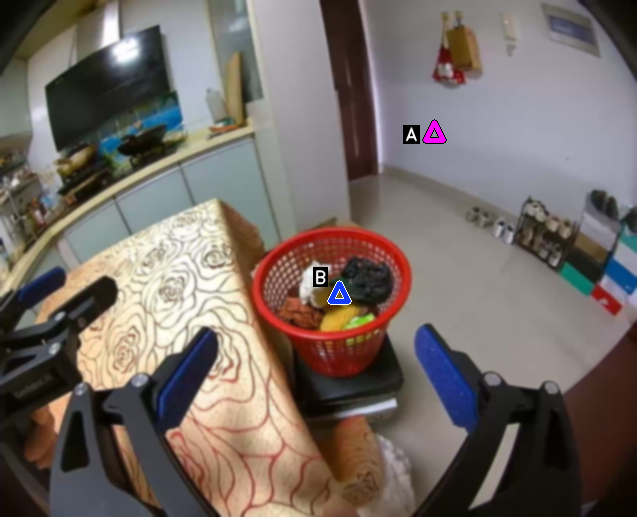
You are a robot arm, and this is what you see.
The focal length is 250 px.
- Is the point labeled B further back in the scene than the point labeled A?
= no
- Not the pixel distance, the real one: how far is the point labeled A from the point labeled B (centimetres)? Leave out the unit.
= 191.2
